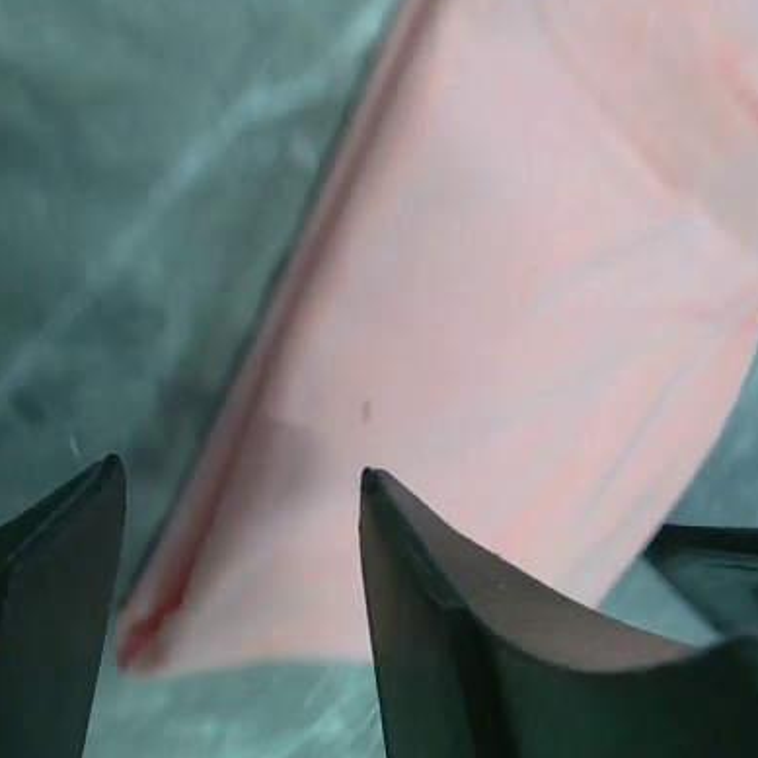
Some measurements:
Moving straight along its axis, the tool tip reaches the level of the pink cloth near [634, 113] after 12 cm.
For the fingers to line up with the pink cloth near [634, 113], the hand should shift 11 cm right.
